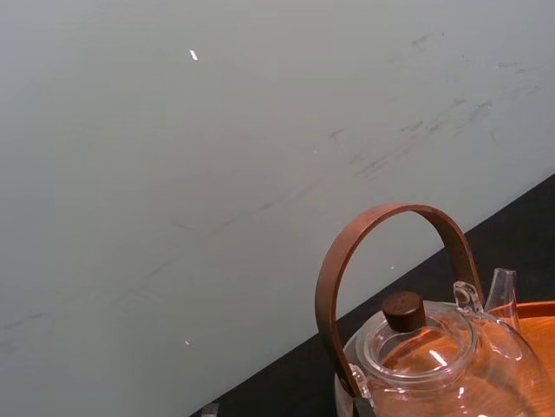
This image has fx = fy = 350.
From this vantage point, how far off is pixel 234,77?
A: 27.9 in
B: 98.8 in
C: 14.9 in
D: 52.5 in
C
In terms of depth, which comes first from the camera: pixel 137,95 or pixel 476,320?
A: pixel 476,320
B: pixel 137,95
A
depth from camera for pixel 440,57
A: 9.5 in
B: 17.3 in
B
How far away does pixel 291,247 sit from the point where this was shot?
A: 16.9 in
B: 9.0 in
A
the depth at pixel 406,314?
A: 2.7 in
B: 7.8 in
C: 4.6 in
D: 13.4 in
B
please estimate depth for pixel 513,187
A: 20.1 in
B: 2.1 in
C: 4.4 in
D: 9.4 in
A
Let me check the distance from pixel 476,320 to pixel 234,77.
A: 25.5 in
B: 12.6 in
C: 51.5 in
B
